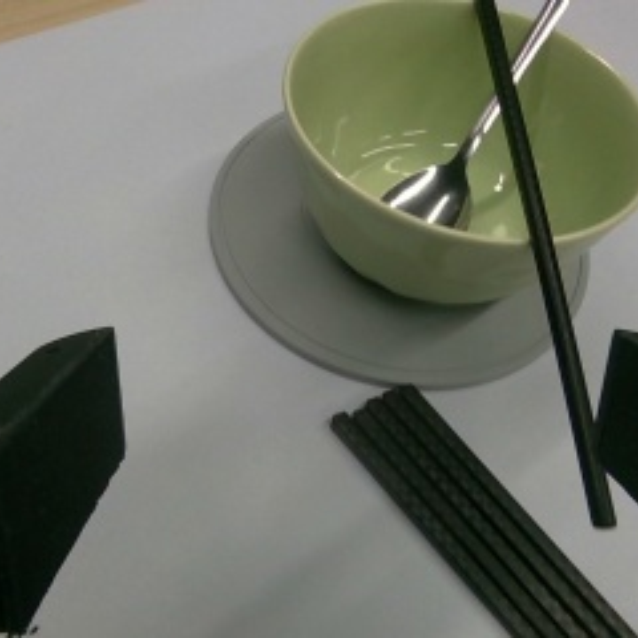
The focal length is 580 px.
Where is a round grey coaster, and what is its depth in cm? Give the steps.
Location: (277, 251)
Endpoints: (213, 181), (501, 377)
Size in the image = √((501 − 213)² + (377 − 181)²) = 348 px
Actual size ≈ 14.1 cm
Distance from the camera = focal length × actual size ÷ size in the image = 580 × 14.1 ÷ 348 = 23.5 cm
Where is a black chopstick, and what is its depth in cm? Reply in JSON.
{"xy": [543, 267], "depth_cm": 14.9}
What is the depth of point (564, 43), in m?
0.213
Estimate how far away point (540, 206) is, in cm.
15.8
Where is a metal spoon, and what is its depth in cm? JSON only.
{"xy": [437, 187], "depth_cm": 21.0}
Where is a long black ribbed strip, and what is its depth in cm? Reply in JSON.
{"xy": [477, 519], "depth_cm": 17.8}
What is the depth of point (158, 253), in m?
0.228
